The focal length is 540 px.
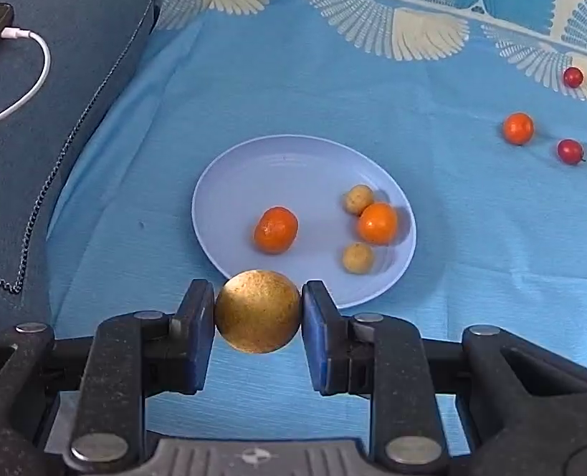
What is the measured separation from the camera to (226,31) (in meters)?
0.641

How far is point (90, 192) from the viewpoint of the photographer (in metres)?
0.464

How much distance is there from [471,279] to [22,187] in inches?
15.32

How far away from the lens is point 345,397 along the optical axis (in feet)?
1.268

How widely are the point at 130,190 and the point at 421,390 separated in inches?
17.07

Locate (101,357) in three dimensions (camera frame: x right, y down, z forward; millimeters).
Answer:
(-33, 21, 86)

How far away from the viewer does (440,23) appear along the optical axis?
726 mm

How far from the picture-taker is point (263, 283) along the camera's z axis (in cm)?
13.6

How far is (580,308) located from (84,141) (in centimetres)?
50.5

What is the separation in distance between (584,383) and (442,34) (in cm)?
72.7

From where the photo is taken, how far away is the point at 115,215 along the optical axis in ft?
1.492

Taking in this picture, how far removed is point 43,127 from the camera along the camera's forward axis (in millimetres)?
396

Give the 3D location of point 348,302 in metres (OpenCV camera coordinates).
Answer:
(0.044, 0.052, 0.424)

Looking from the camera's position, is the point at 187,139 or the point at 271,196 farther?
the point at 187,139

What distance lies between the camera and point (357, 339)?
0.111 meters

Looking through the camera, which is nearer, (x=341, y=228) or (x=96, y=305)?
(x=96, y=305)

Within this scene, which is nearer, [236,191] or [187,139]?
[236,191]

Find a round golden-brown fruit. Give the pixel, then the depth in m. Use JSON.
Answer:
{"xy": [258, 309], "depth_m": 0.133}

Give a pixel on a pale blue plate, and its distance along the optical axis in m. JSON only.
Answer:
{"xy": [232, 187], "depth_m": 0.481}
